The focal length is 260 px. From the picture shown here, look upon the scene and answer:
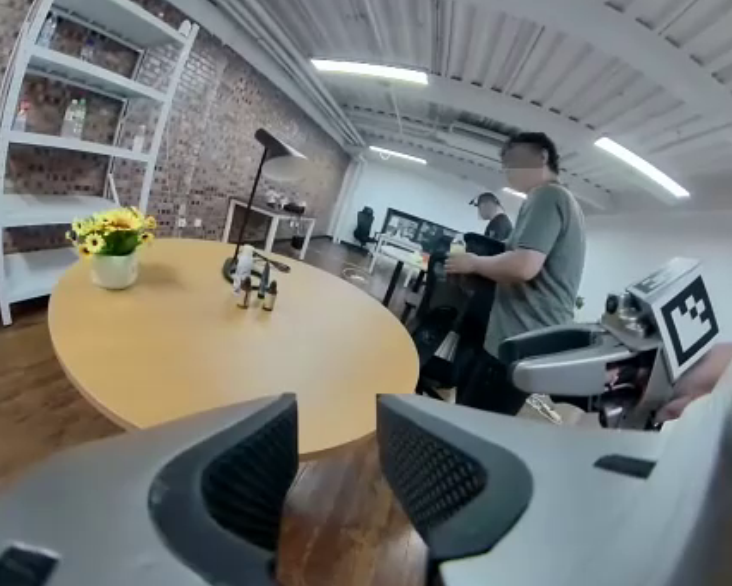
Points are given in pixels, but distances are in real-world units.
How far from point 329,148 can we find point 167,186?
3756 mm

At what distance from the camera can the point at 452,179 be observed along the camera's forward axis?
4821 millimetres

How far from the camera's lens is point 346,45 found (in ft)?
7.619

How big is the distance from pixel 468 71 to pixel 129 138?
3.530 m

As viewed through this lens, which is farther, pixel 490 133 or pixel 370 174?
pixel 370 174

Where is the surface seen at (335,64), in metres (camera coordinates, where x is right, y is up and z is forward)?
(-0.230, 2.185, 1.925)

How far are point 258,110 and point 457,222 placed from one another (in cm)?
411.7

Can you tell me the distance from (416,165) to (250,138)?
336.6 cm

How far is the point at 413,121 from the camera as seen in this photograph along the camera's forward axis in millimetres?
3977

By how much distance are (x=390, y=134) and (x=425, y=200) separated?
4.877 ft

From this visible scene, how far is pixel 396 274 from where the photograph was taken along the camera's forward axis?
2.931 m

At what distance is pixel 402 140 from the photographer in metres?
4.633

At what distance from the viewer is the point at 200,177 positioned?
2337mm

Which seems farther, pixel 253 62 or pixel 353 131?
pixel 353 131

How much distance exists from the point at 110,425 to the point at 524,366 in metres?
1.357

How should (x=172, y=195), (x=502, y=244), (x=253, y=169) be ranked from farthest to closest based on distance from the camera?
(x=253, y=169), (x=172, y=195), (x=502, y=244)

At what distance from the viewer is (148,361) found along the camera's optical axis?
0.336 meters

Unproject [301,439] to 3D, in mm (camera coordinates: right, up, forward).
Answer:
(-88, -215, 350)

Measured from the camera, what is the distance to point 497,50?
5.792 ft

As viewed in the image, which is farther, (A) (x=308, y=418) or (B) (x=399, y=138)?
(B) (x=399, y=138)

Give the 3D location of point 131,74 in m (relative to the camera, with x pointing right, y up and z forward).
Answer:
(-1.794, 1.677, 1.096)

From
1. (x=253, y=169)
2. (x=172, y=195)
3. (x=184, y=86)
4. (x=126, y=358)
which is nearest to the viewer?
(x=126, y=358)

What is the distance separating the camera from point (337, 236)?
5.686m
